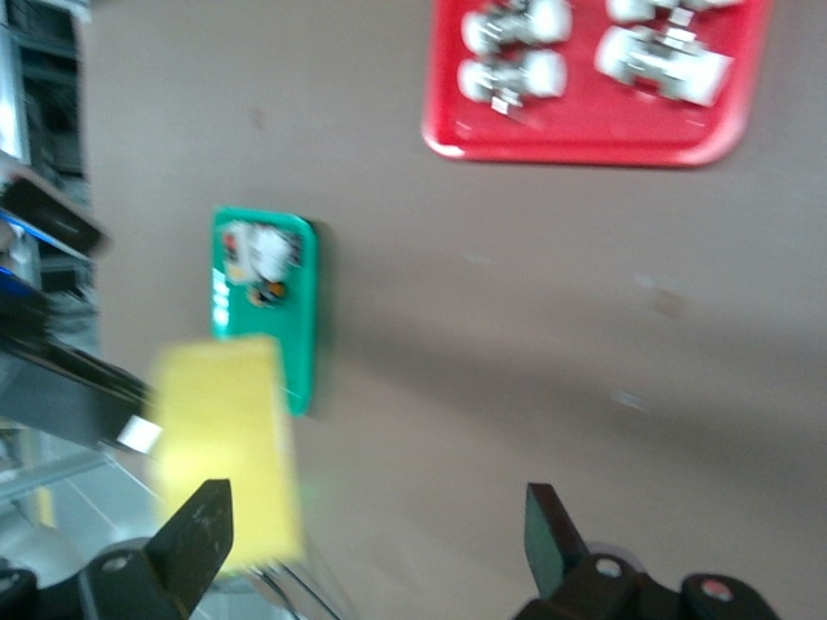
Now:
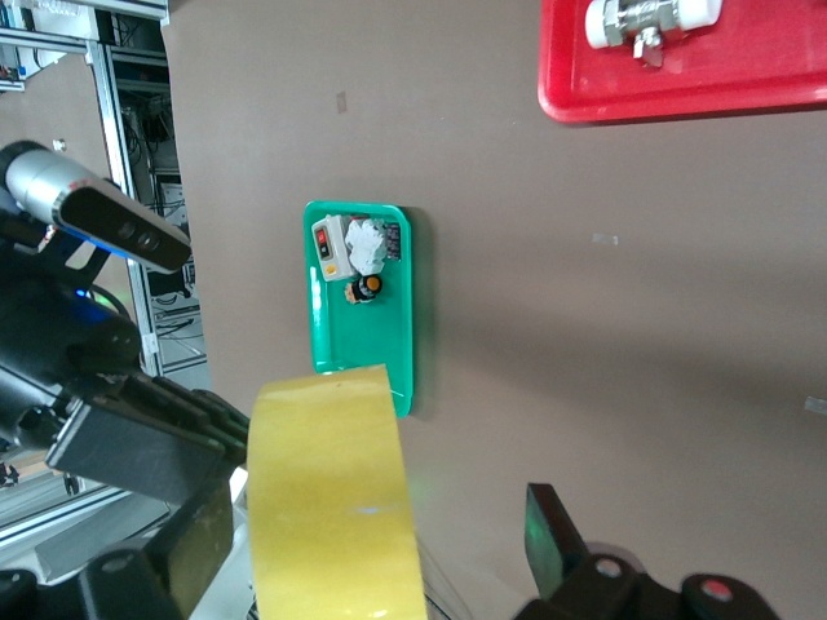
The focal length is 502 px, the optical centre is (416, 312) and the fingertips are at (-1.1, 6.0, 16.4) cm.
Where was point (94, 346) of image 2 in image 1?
[14, 315]
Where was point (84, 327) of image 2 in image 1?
[7, 298]
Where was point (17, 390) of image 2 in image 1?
out of view
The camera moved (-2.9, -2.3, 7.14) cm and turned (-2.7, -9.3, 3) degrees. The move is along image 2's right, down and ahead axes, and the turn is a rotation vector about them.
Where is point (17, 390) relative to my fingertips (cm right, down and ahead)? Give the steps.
Same point in image 1: out of view, so can't triangulate
Depth ≈ 22.5 cm
Right of the camera ≈ -18.1 cm
Down from the camera ≈ 3.6 cm
From the fingertips = (right, down, depth) - fingertips = (-18.1, 3.6, 22.5) - (-1.1, 6.0, 16.4) = (-17.0, -2.4, 6.1) cm
Between the fingers? no
